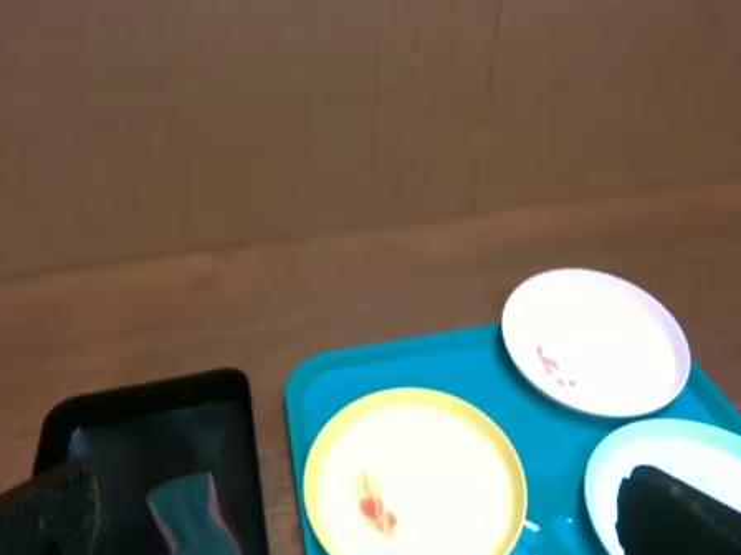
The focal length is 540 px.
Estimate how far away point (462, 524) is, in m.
0.44
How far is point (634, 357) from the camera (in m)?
0.56
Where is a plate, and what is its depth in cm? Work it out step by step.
Pixel: (414, 484)
Edges: (303, 490), (525, 490)
Apparent size = 525 - 303 = 222 px
Actual size: about 18.6 cm
Distance from the camera = focal length * actual size / apparent size = 540 * 18.6 / 222 = 45.2 cm
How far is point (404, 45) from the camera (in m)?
0.60
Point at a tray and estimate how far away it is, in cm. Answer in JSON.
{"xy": [454, 362], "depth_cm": 56.9}
